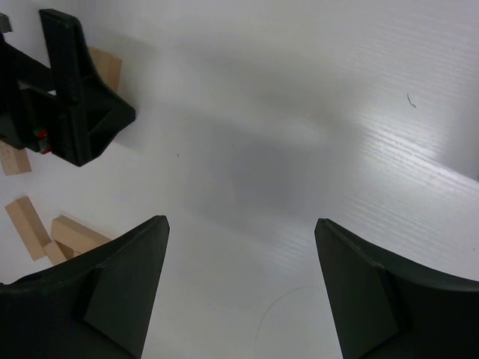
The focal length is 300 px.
find the forward offset of the block located at column 22, row 213 from the fingertips along the gripper's axis
(in metres)

0.120 m

Right or left: which way to slide the gripper toward the block located at column 22, row 213?

left

